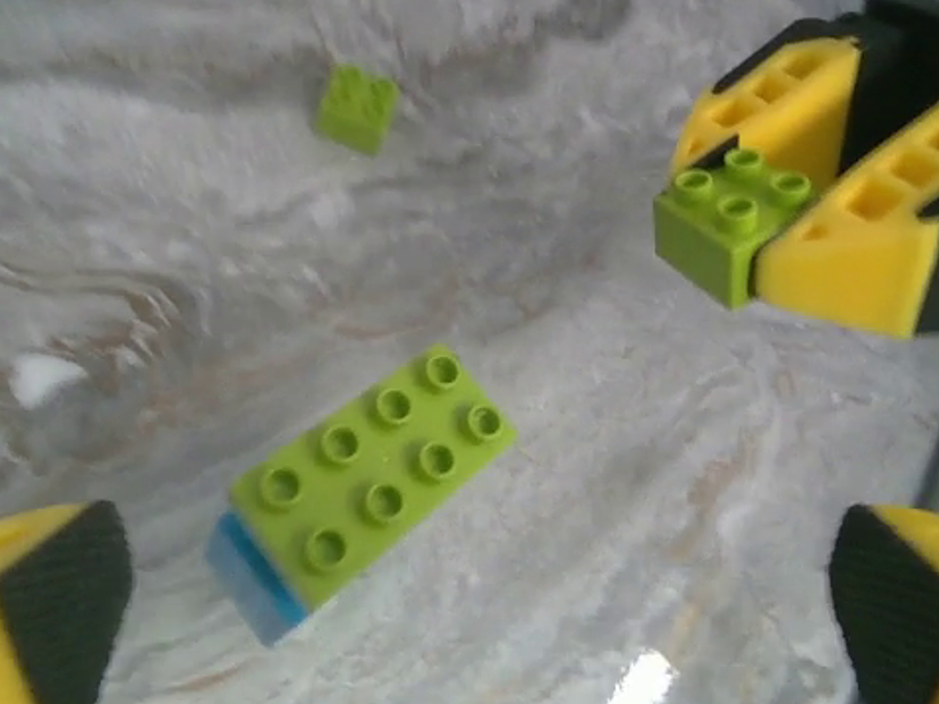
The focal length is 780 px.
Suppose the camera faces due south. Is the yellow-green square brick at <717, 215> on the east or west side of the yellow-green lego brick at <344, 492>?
west
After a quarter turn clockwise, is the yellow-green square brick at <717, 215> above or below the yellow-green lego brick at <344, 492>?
below
